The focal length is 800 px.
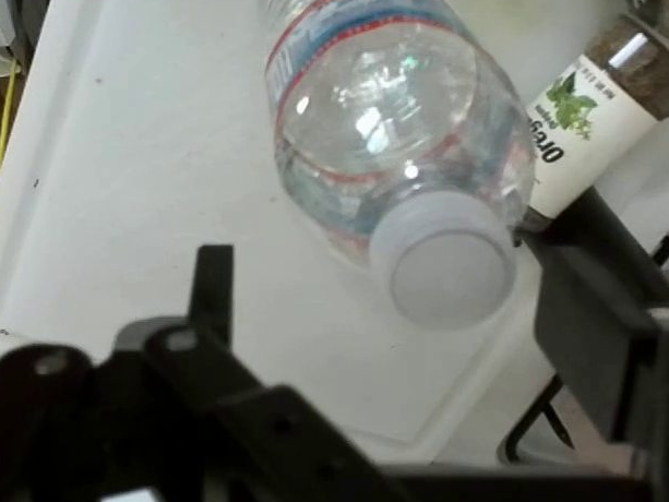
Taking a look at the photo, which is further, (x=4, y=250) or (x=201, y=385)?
(x=4, y=250)

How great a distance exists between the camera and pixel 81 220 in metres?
0.37

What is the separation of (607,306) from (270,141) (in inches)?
9.27

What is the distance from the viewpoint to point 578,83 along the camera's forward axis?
1.082ft

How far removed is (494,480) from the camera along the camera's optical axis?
3.91 inches

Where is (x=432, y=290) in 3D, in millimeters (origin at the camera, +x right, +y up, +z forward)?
(19, -8, 164)

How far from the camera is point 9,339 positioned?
1.338 ft

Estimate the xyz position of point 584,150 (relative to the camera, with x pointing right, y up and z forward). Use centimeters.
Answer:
(9.9, 4.1, 33.3)

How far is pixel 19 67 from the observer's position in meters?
0.49

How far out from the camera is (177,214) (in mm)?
376

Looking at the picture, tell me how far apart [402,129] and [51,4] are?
0.20m

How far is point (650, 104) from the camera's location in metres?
0.33

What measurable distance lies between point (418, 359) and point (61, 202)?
0.21 meters

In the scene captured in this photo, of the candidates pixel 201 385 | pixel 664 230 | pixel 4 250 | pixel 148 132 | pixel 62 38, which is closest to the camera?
pixel 201 385

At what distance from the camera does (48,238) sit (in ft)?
1.23

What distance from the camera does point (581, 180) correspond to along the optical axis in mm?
343

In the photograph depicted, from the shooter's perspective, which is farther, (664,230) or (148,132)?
(664,230)

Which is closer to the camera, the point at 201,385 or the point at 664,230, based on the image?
the point at 201,385

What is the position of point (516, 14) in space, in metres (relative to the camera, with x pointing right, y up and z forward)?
(0.075, 0.099, 0.341)

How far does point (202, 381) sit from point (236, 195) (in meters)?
0.27

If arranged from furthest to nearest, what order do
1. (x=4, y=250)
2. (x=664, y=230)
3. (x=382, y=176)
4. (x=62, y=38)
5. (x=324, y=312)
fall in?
(x=664, y=230)
(x=324, y=312)
(x=4, y=250)
(x=62, y=38)
(x=382, y=176)

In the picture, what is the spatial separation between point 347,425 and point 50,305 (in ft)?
0.60

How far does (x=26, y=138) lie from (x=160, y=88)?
0.07 m
